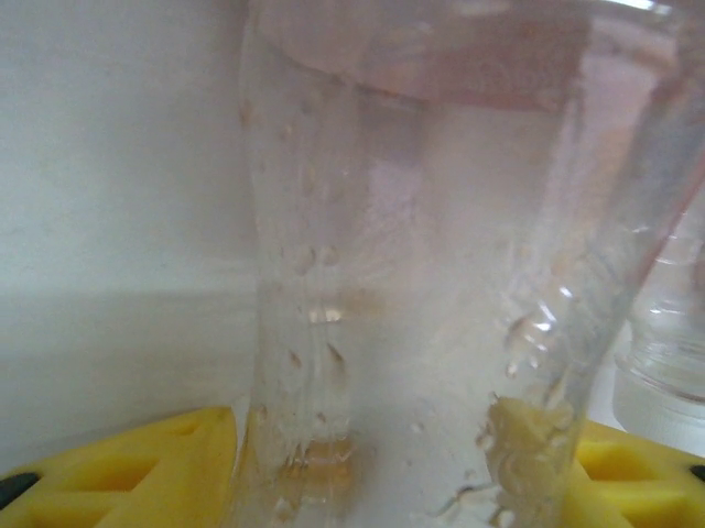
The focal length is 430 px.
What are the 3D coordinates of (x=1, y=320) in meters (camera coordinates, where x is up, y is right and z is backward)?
(-0.010, -0.063, -0.077)

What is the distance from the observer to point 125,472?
2.84 inches

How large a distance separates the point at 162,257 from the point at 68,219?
0.67 inches

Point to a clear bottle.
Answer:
[419, 275]

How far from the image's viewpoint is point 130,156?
0.255 feet

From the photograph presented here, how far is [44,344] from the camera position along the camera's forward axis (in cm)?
8.0

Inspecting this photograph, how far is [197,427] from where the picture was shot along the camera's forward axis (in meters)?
0.080

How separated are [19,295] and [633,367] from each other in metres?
0.177

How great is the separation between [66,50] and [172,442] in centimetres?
6.8

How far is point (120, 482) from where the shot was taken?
0.237 feet

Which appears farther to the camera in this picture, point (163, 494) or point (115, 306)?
point (115, 306)

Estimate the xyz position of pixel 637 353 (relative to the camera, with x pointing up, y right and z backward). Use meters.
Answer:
(-0.032, 0.099, -0.150)

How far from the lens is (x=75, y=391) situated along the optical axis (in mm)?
84

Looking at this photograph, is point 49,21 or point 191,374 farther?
point 191,374

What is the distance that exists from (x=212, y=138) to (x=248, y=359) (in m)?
0.047

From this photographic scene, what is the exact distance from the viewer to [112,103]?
7.5cm

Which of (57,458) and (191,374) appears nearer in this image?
(57,458)

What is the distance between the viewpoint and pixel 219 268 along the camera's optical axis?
0.088m
